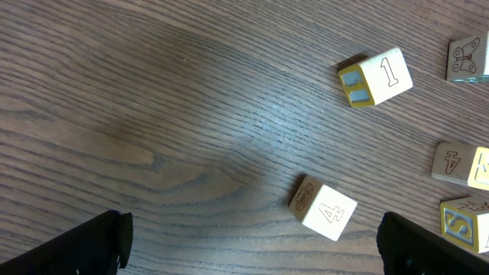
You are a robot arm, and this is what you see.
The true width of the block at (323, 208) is 4.0 cm.
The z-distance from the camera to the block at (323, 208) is 16.3 cm.
